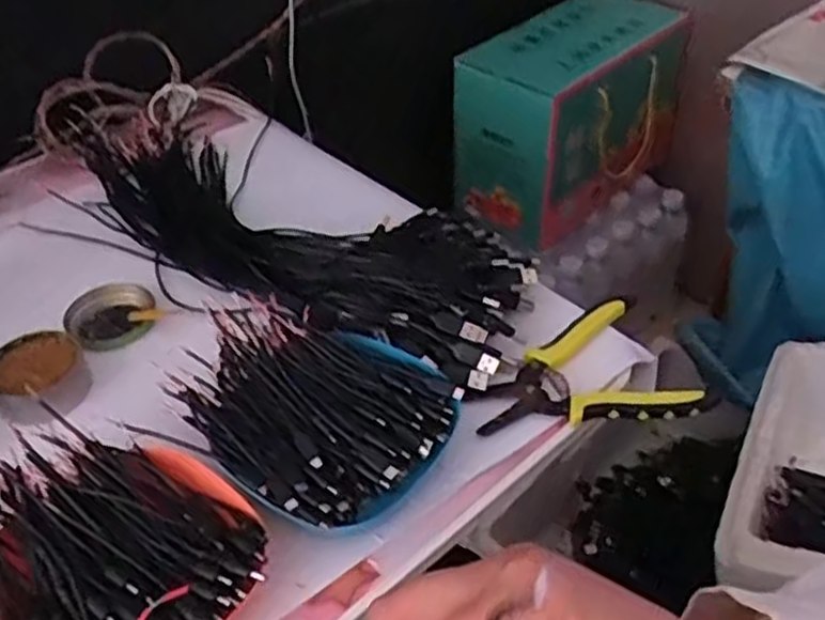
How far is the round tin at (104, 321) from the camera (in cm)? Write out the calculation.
Edge pixels: (63, 320), (153, 321)
Real size: about 7.1 cm
Size in the image = sqrt((153 - 63)^2 + (321 - 320)^2) = 90 px
Focal length: about 810 px
Depth = focal length * real size / size in the image = 810 * 7.1 / 90 = 63.9 cm
